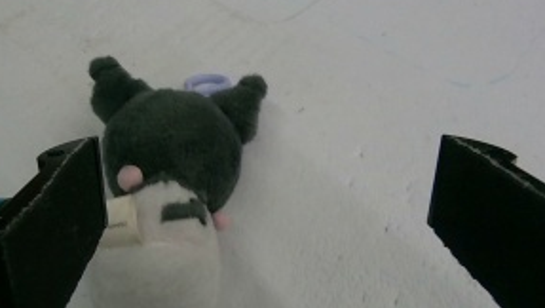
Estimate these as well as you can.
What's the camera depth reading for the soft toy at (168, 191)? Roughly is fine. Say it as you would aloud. Fifteen centimetres.
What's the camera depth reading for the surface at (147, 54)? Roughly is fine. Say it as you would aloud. Twenty-six centimetres.
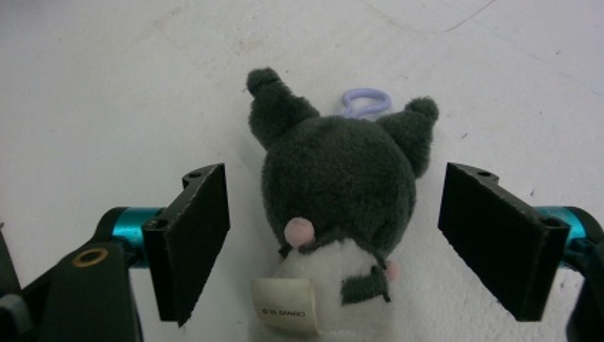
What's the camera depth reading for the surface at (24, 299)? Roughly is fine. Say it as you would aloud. Six centimetres.
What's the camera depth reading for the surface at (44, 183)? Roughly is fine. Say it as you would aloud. Seventeen centimetres.
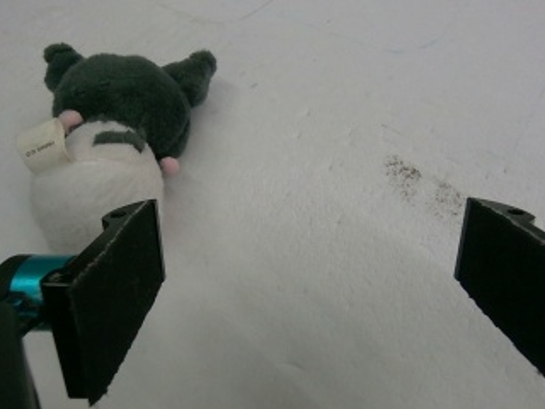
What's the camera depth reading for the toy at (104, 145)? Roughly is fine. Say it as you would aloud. Fourteen centimetres.
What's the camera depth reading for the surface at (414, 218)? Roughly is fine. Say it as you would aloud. Seventeen centimetres.
